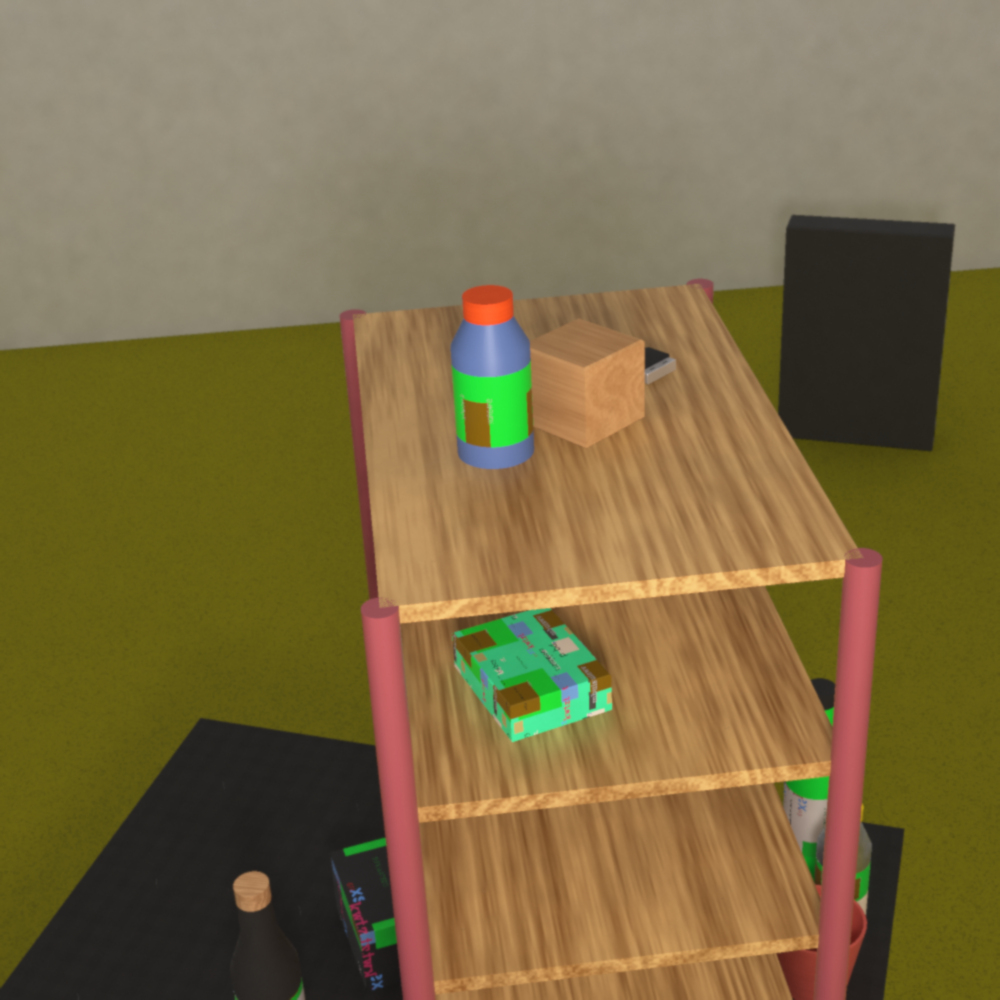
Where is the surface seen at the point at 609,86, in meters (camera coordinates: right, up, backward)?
(0.294, 1.112, -4.317)

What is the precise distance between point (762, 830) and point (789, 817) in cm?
54.6

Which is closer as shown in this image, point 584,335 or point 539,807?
point 539,807

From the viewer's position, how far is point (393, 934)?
1528mm

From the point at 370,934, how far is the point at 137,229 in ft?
10.521

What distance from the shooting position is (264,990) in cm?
137.9

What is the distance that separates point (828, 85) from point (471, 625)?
3.628 m

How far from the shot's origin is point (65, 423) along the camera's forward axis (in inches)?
161.15

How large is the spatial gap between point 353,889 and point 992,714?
5.503 ft

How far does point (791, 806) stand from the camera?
5.287 ft

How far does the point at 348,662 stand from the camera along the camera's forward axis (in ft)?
10.253

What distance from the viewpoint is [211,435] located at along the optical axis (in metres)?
3.996

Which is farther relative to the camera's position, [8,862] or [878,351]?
[878,351]

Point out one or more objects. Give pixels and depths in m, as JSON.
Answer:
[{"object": "cube", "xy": [586, 382], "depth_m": 0.973}]

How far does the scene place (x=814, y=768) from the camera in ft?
3.092

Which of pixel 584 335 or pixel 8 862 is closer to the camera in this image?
pixel 584 335

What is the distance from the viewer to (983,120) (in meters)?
4.468

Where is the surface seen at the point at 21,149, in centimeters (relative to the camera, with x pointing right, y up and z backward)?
(-126.5, 92.7, -424.5)
